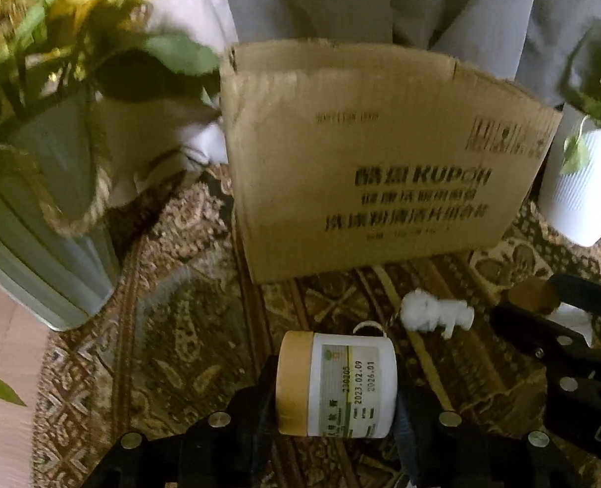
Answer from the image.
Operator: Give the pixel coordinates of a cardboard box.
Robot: x=377, y=163
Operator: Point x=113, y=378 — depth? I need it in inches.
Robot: about 6.4 inches
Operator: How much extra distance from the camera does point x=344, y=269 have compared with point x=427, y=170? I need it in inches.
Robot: about 2.3 inches
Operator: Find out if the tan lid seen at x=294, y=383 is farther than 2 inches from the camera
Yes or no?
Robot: yes
